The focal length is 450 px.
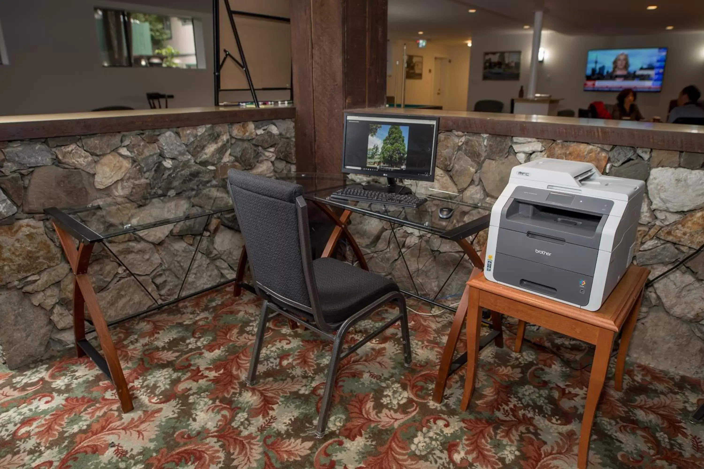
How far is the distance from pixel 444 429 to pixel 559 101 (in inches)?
369

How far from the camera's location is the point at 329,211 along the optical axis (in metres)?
2.48

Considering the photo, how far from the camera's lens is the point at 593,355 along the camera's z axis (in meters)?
2.26

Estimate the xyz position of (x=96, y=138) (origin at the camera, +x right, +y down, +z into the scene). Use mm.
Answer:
(-1268, -480, 2230)

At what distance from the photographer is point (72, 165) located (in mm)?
2180

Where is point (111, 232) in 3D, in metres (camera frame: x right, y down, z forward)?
(-1.00, -0.01, 1.86)

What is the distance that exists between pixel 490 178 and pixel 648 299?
93 centimetres

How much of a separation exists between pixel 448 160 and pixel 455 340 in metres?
1.11

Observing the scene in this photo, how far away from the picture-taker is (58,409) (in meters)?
1.89

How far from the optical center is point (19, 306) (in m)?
2.14

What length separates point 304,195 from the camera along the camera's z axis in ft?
7.49

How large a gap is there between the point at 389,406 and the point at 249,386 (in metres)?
0.64

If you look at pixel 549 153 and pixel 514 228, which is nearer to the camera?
pixel 514 228

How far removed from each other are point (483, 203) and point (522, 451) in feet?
3.93

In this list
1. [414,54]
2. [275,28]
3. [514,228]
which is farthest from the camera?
[414,54]

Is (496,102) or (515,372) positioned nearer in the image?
(515,372)

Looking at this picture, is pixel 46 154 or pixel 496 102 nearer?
pixel 46 154

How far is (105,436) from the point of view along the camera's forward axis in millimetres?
1739

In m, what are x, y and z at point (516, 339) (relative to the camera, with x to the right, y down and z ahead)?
(0.84, 0.53, 2.28)

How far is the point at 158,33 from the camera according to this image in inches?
273

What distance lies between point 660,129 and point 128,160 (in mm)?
2522

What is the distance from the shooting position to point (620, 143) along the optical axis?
1.94 meters

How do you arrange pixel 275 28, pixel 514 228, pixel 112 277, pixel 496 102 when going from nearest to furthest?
pixel 514 228 → pixel 112 277 → pixel 275 28 → pixel 496 102
